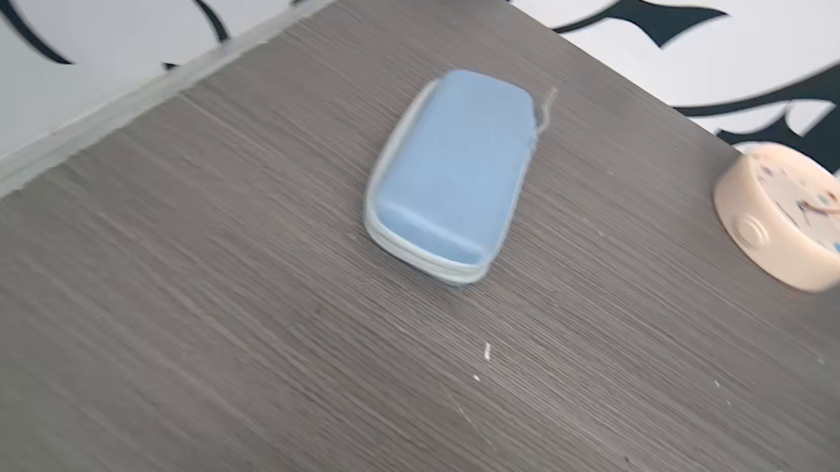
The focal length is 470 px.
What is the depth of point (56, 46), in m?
0.279
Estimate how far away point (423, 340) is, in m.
0.254
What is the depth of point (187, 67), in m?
0.370
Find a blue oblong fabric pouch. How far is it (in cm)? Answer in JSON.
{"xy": [445, 184], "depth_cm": 26.6}
